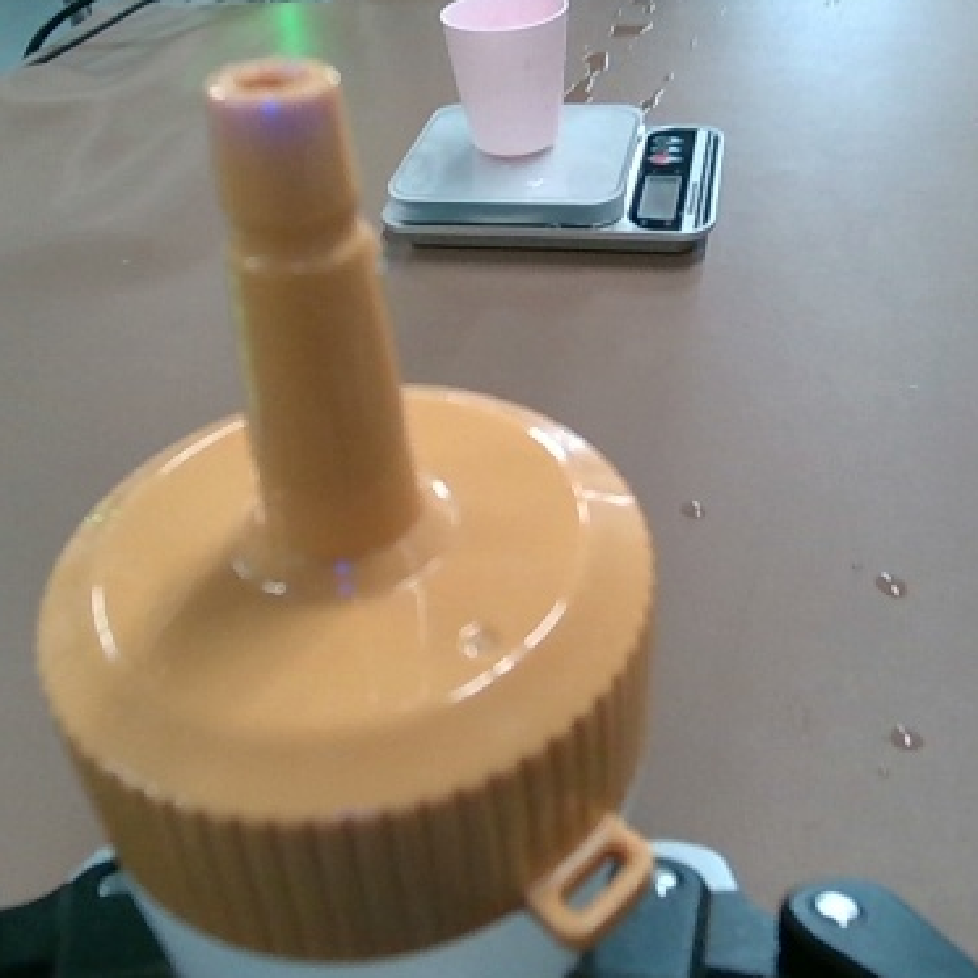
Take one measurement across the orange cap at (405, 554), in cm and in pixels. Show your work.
Actual size ≈ 5.1 cm
Edge pixels: (60, 557), (650, 552)
Size in pixels = √((650 − 60)² + (557 − 552)²) = 590 px
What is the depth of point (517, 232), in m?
0.603
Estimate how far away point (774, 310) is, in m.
0.549
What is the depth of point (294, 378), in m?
0.080
